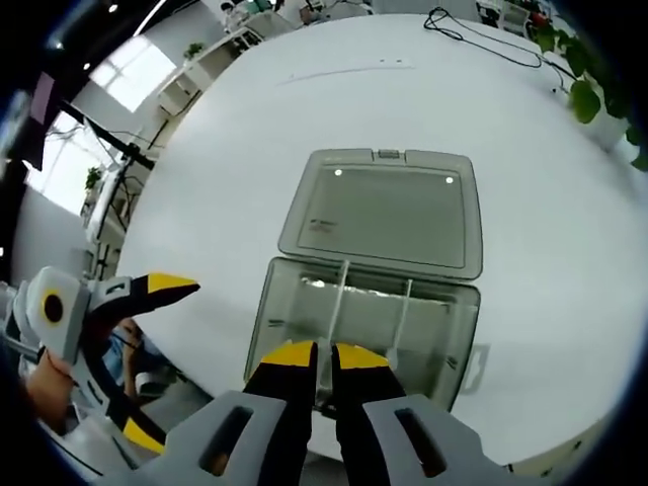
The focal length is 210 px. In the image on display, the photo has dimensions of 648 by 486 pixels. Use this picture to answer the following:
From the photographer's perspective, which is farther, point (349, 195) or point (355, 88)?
point (355, 88)

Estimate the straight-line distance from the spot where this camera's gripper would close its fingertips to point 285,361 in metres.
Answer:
0.048

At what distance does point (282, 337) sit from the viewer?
0.194 metres

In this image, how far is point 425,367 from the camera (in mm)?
145

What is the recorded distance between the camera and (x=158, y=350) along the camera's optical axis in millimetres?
258

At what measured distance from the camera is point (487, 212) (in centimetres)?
16.3

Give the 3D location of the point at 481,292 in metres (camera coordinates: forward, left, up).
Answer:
(0.148, -0.137, -0.038)

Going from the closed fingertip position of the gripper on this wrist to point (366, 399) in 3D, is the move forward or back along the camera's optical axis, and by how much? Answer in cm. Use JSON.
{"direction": "back", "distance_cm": 6.6}

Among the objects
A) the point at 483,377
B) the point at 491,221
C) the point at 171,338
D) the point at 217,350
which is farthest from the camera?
the point at 171,338

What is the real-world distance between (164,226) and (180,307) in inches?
7.44

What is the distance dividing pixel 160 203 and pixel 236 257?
33.1 centimetres

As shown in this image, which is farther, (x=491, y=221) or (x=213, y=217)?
(x=213, y=217)

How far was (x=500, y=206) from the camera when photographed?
0.159m

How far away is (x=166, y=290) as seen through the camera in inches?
5.42

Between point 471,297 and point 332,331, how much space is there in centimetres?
11.9

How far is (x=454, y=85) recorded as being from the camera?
0.217m

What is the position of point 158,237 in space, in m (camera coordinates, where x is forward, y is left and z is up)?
(0.343, 0.340, 0.022)

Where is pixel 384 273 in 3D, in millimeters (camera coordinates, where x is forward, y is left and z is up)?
(146, -42, -18)

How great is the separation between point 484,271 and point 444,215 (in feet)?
0.214

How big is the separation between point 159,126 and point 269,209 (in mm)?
5062

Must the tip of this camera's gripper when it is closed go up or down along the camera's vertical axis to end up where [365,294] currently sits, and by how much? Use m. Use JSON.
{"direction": "up", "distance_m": 0.021}

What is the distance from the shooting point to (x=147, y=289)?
0.132 metres

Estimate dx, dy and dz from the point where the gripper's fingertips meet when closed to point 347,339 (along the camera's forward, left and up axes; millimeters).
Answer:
(50, -16, -19)

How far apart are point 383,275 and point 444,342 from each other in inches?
3.29

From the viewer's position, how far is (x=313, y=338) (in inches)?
7.31

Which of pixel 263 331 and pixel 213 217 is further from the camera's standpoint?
pixel 213 217

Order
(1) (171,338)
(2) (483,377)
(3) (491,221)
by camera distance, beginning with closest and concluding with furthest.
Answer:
(2) (483,377) → (3) (491,221) → (1) (171,338)
